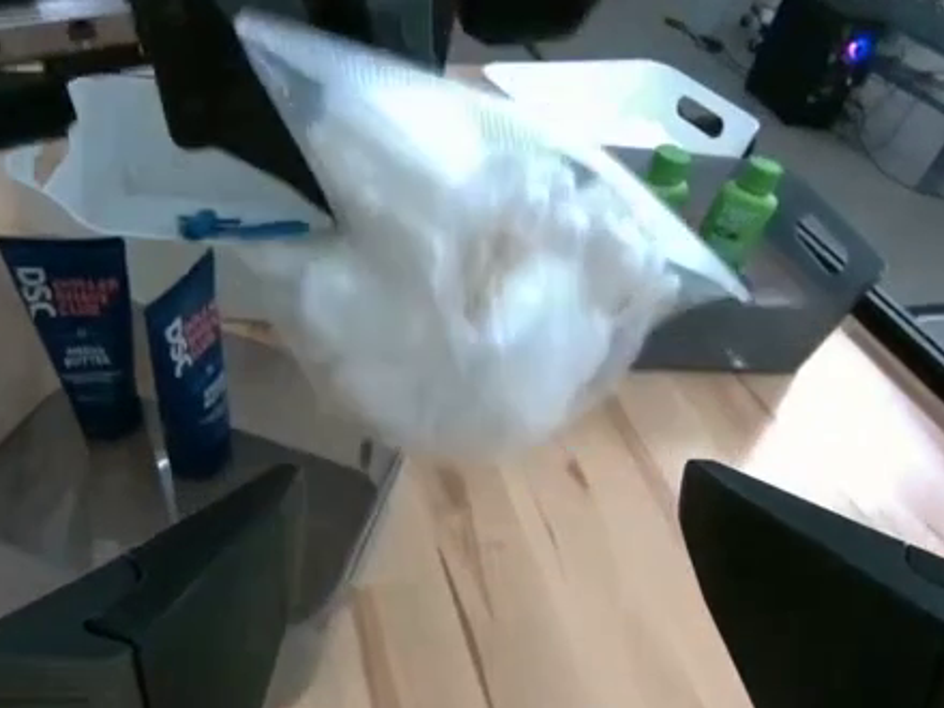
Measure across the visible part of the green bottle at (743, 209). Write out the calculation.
Actual size ≈ 3.4 cm
Edge pixels: (719, 195), (766, 222)
Size in pixels = √((766 - 719)² + (222 - 195)²) = 54 px
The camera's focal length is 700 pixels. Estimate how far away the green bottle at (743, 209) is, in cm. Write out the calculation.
Distance from the camera = focal length × actual size / size in pixels = 700 × 3.4 / 54 = 44.1 cm
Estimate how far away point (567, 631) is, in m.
0.296
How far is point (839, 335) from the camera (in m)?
0.492
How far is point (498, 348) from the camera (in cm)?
14.5
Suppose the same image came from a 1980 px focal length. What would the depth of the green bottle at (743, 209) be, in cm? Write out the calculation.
Distance from the camera = focal length × actual size / size in pixels = 1980 × 3.4 / 54 = 124.7 cm
